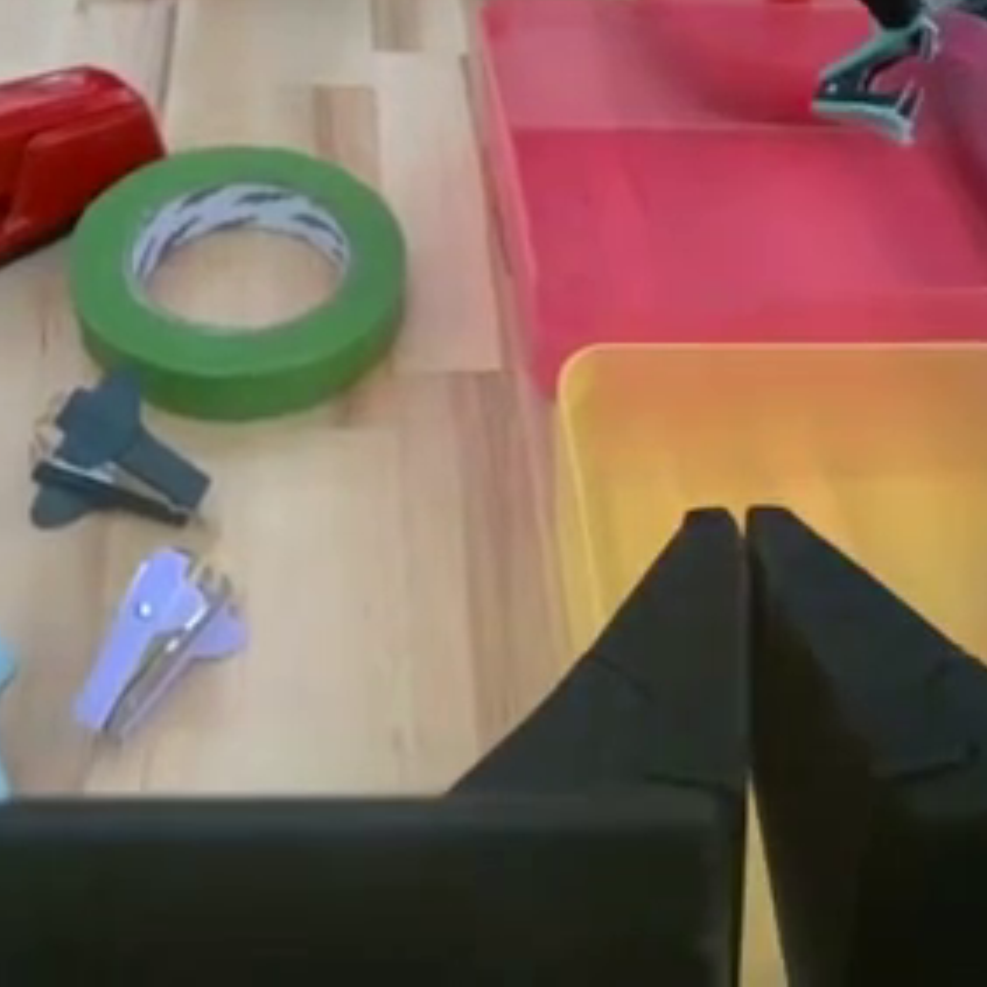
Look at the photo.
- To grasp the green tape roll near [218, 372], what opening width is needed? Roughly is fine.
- 12 cm
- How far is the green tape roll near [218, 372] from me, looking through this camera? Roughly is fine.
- 38 cm
